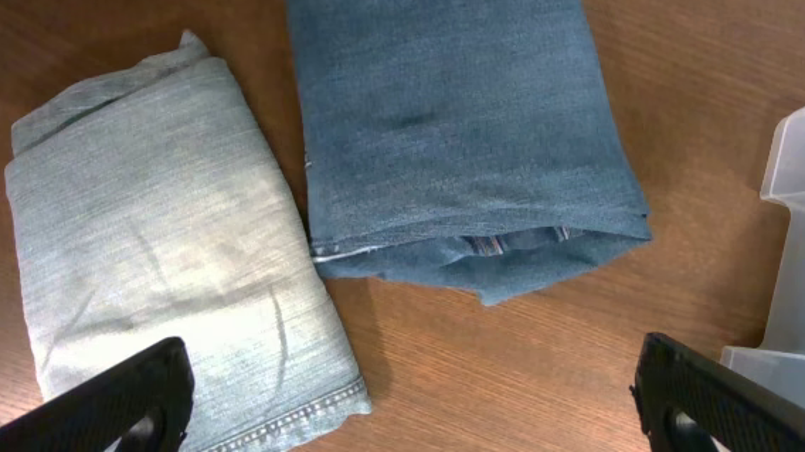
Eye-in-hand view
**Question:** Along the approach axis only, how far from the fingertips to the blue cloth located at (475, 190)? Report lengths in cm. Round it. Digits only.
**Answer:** 16

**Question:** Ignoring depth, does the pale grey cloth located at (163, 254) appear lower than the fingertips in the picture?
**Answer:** no

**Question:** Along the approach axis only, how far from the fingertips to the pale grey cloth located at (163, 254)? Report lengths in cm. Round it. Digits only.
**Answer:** 15

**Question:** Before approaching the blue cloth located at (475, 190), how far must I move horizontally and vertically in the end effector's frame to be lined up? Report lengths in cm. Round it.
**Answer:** right: 3 / down: 3

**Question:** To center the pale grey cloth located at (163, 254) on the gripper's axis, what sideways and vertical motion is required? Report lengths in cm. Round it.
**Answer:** left: 15 / down: 7

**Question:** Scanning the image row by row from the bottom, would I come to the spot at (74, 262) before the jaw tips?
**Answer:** no

